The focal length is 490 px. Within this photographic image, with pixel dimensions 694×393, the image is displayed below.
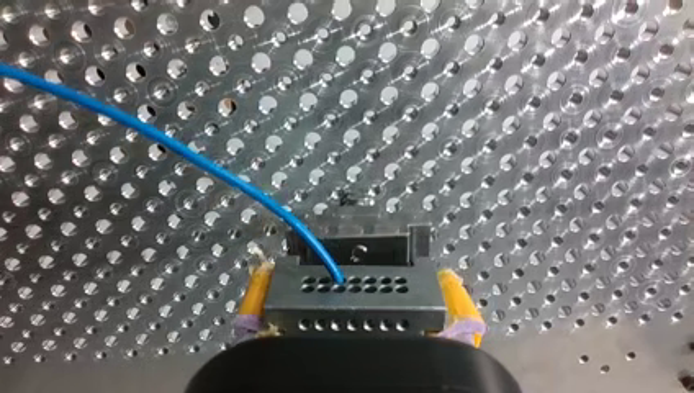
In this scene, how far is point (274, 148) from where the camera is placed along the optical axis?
252 mm

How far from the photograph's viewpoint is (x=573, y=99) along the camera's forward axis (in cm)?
24.0

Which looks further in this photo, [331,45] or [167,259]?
[167,259]

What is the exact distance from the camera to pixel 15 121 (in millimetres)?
246

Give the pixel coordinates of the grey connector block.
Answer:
(352, 310)

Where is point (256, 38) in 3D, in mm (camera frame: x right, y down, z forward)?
(-43, -79, 228)

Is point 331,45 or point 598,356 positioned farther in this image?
point 598,356

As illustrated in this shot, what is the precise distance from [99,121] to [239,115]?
0.07m

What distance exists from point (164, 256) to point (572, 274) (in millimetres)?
234

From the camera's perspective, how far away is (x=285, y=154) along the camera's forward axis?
0.831 feet

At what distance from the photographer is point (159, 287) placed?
292mm

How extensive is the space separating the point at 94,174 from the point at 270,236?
97 mm

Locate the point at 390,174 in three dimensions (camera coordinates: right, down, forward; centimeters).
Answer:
(2.2, -1.9, 25.9)

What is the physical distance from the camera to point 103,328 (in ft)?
0.99

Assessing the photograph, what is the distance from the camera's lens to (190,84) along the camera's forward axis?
0.778 ft

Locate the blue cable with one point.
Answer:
(164, 141)

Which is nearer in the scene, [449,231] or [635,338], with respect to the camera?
[449,231]

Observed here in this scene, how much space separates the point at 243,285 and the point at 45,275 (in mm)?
114

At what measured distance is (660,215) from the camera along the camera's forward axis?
269mm
